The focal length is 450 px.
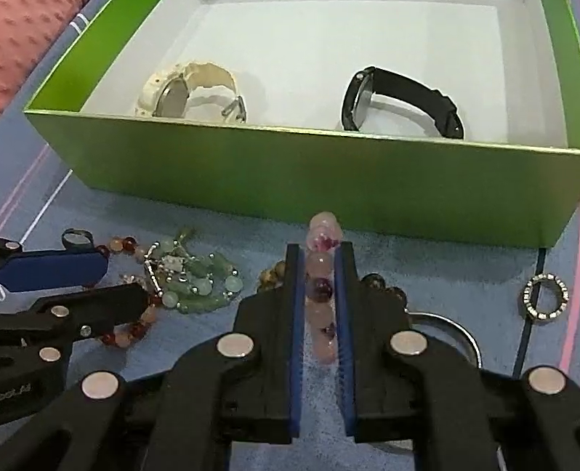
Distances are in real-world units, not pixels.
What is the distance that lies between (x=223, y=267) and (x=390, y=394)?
15.1cm

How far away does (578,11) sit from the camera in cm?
25.2

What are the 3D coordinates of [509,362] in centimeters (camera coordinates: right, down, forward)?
(9.0, 5.8, 16.8)

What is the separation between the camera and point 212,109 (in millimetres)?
275

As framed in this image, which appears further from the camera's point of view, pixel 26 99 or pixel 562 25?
pixel 26 99

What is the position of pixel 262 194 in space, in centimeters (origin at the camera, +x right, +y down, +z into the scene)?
(-1.3, -1.9, 20.5)

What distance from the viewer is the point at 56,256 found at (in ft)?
0.614

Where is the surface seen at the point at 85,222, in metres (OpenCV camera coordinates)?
(-0.126, -0.004, 0.256)

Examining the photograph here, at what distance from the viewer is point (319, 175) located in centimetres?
17.8

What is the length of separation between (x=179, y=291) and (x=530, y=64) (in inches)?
9.51

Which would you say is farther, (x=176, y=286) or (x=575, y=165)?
(x=176, y=286)

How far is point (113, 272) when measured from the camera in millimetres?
233

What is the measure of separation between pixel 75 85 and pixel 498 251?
0.825 feet

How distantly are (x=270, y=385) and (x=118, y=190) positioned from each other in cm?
21.2

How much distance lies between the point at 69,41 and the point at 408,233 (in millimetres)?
355

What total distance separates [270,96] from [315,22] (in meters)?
0.077

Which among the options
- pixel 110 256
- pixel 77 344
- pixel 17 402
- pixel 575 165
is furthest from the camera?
pixel 110 256

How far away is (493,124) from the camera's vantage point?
0.730 feet

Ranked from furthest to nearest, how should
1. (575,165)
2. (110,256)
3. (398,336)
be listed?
(110,256) > (575,165) > (398,336)

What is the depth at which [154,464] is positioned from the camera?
0.054 metres

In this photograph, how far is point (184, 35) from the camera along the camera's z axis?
0.324 meters

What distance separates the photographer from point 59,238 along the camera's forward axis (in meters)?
0.254

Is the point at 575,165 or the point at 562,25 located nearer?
the point at 575,165
